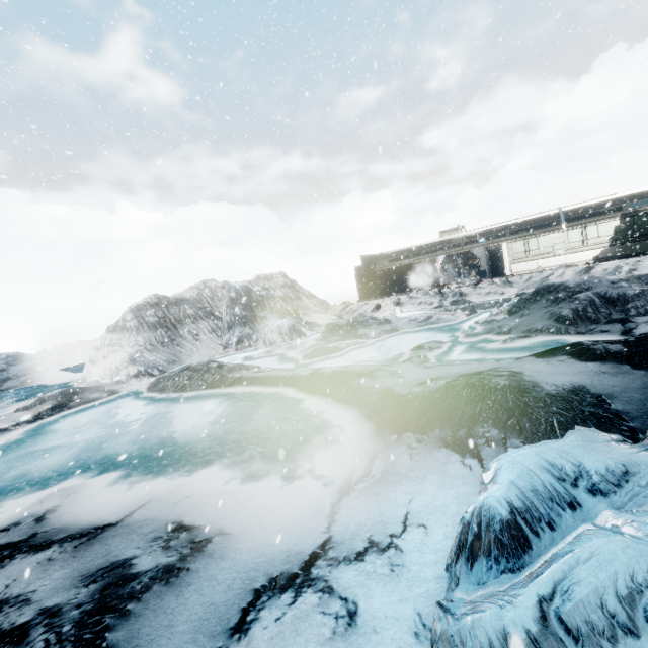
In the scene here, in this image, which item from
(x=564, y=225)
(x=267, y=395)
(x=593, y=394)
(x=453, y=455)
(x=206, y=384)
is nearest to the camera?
(x=453, y=455)

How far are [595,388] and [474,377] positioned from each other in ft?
6.29

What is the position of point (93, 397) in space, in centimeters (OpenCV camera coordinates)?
(-1088, 347, 1530)

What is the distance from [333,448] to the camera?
653 cm

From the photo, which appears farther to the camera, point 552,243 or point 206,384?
point 552,243

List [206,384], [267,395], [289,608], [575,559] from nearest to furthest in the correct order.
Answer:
[575,559]
[289,608]
[267,395]
[206,384]

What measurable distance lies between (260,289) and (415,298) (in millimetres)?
14060

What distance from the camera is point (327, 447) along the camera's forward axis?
21.9 ft

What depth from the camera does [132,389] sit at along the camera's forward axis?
16344 millimetres

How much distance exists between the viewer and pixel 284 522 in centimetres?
453

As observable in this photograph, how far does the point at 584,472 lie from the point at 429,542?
1.73 meters

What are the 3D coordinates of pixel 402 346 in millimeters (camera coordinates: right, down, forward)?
(3637, 1056, 15016)

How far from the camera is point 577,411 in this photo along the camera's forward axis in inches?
199

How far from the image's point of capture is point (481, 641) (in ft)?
7.11

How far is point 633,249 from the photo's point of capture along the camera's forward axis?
73.3 ft

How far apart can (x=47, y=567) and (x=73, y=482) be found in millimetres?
3706

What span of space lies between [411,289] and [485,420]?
89.5ft

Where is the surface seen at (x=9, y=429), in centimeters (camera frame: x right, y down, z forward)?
(-1220, 411, 1258)

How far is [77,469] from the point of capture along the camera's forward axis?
27.1ft

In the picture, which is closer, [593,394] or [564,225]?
[593,394]

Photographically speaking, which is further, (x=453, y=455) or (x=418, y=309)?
(x=418, y=309)

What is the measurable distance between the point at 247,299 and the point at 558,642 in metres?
27.0

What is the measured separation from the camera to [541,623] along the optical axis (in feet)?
7.20
